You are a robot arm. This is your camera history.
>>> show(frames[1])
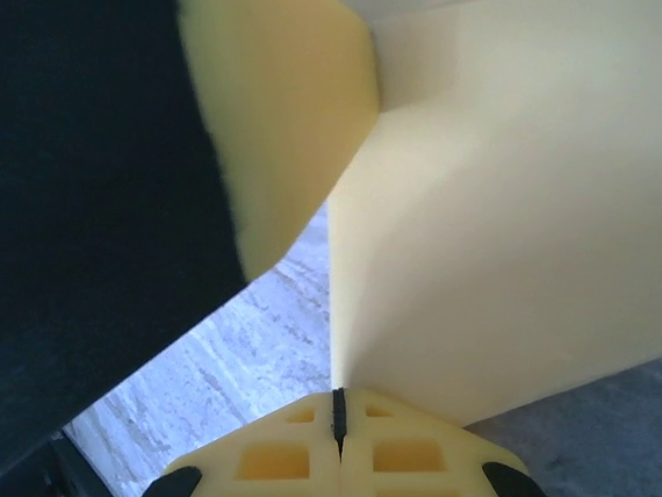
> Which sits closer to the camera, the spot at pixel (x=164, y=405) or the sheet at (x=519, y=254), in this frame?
the sheet at (x=519, y=254)
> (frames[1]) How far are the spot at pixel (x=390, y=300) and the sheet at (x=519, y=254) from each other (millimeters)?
26 mm
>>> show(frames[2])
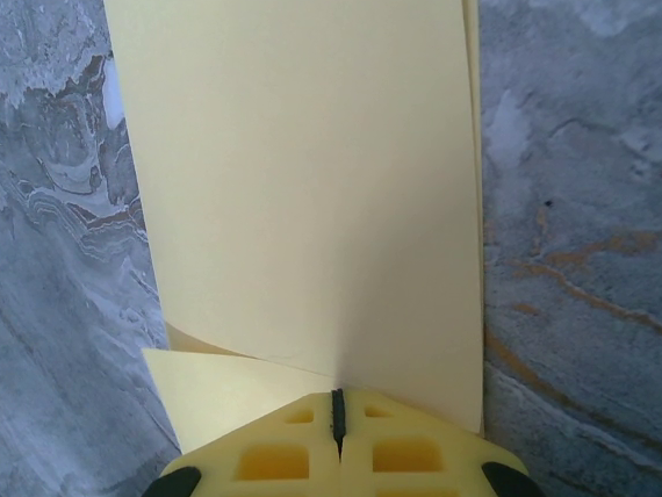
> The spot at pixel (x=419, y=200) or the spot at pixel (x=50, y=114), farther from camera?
the spot at pixel (x=50, y=114)
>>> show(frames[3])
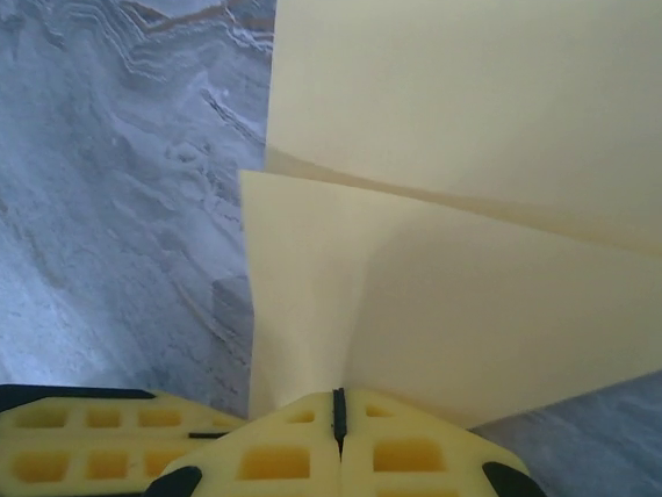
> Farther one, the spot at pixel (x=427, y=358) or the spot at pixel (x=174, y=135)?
the spot at pixel (x=174, y=135)
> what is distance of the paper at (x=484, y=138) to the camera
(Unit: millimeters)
74 mm
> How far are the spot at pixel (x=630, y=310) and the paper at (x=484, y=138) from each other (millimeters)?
34 mm
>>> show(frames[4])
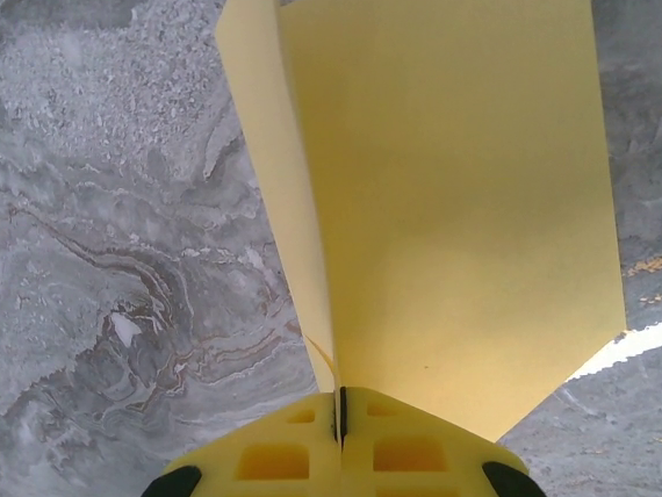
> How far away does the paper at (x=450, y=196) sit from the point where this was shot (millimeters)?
112 mm
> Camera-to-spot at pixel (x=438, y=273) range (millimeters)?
121 mm
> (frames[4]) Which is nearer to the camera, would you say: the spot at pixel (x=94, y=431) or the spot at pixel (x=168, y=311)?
the spot at pixel (x=168, y=311)
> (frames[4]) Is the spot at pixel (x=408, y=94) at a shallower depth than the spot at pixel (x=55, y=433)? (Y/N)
Y
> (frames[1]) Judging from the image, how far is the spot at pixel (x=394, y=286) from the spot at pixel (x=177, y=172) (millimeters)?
49 mm
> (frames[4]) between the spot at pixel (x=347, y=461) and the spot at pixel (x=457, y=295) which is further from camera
the spot at pixel (x=457, y=295)
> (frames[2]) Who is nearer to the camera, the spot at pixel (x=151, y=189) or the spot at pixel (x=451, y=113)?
the spot at pixel (x=451, y=113)
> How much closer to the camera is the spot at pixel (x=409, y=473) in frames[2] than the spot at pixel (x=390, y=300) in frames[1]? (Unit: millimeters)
22 mm
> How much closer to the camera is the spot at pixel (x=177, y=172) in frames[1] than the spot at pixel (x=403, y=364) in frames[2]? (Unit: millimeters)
41 mm
